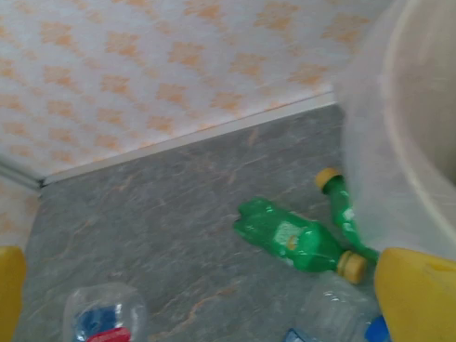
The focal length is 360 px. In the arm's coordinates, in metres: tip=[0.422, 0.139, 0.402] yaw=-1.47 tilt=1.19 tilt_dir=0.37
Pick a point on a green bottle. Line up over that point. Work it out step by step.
Green bottle: pixel (290, 238)
Going straight down, the gripper lands: below the picture
Error right in the picture ≈ -0.085 m
Error up in the picture ≈ 0.124 m
Picture right, in the arm's axes = (cos(yaw), sin(yaw)) = (cos(-1.47), sin(-1.47)) = (0.101, -0.995)
Picture up, in the arm's axes = (-sin(yaw), cos(yaw)) = (0.995, 0.101)
Move = error right × picture right + error up × picture up = -0.085 × (0.101, -0.995) + 0.124 × (0.995, 0.101) = (0.115, 0.097) m
Goal = tip + move = (0.422, 0.139) + (0.115, 0.097) = (0.537, 0.236) m
Distance to move = √(0.115² + 0.097²) = 0.150 m
Lined up before moving (within 0.02 m)? 0.150 ≥ 0.02, so no
